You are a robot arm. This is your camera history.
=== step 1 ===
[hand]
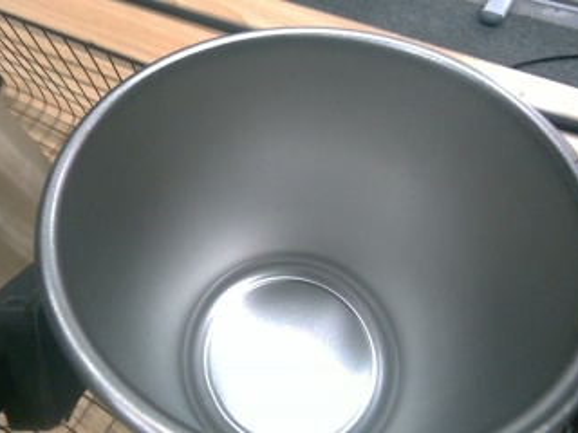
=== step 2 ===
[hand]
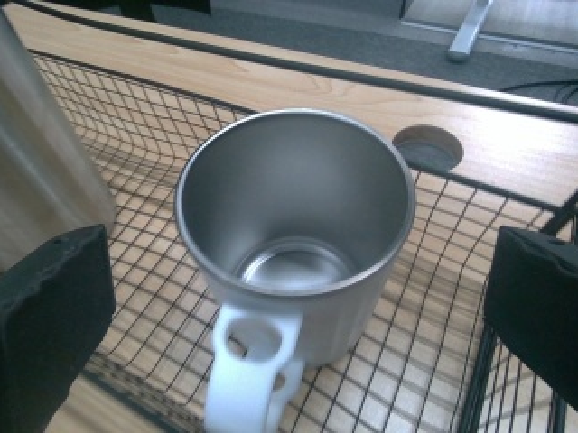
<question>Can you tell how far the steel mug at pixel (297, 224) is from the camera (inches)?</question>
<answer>8.7</answer>
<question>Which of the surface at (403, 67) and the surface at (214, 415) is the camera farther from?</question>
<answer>surface at (403, 67)</answer>
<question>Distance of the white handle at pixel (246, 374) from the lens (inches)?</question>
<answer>4.6</answer>
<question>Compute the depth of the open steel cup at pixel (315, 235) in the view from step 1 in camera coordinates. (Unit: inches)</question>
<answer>5.3</answer>
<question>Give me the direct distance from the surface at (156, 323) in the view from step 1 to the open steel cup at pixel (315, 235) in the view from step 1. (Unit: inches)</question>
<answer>2.3</answer>
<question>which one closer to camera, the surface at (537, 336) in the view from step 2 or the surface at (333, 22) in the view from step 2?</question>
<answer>surface at (537, 336) in the view from step 2</answer>
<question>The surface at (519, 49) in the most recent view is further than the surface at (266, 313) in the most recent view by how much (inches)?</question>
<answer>53.2</answer>
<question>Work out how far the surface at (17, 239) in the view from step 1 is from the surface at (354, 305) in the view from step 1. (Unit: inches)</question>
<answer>5.8</answer>
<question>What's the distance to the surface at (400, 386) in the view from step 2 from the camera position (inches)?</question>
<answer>7.8</answer>
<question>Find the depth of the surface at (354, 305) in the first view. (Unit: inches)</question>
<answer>5.3</answer>
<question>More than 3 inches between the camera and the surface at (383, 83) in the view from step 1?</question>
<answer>yes</answer>
